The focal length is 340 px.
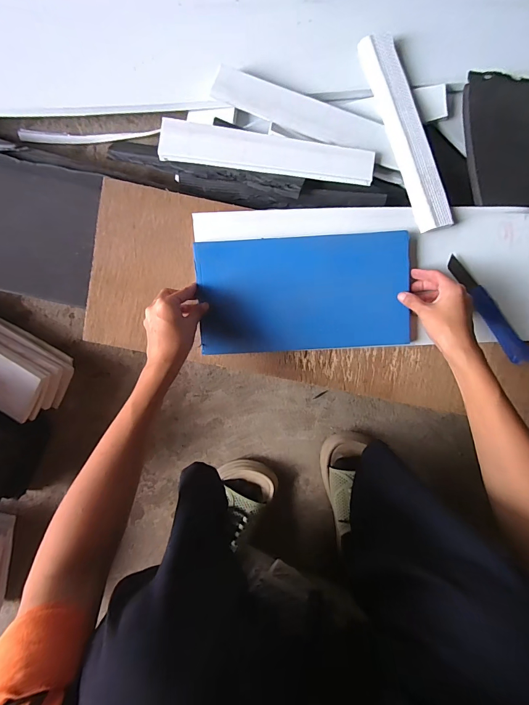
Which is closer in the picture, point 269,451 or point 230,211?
point 230,211

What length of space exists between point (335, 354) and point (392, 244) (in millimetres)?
166

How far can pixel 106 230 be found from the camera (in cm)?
47.5

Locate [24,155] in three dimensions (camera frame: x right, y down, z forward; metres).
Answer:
(-0.337, -0.277, 0.482)

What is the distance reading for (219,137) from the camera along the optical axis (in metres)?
0.455

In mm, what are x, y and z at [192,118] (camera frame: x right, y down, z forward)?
(-106, -345, 504)

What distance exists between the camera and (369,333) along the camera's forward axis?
0.482m

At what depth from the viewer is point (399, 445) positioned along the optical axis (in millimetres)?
581

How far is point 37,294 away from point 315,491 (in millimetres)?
544

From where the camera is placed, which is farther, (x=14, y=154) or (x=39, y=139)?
(x=39, y=139)

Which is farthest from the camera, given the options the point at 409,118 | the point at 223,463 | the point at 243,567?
the point at 223,463

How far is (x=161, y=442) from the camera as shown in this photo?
572 mm

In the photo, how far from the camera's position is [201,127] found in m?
0.455

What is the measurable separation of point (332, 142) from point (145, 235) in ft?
0.935

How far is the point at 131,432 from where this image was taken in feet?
1.114

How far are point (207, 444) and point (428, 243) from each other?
452 millimetres

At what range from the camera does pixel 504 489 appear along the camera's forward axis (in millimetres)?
326

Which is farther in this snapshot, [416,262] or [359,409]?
[359,409]

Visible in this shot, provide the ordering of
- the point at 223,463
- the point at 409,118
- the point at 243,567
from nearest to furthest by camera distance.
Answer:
1. the point at 409,118
2. the point at 243,567
3. the point at 223,463

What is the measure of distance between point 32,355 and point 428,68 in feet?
2.295

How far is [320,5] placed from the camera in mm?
499

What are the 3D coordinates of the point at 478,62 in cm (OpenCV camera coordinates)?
(30.3, -41.0, 48.4)

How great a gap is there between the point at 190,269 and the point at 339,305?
21.6 cm
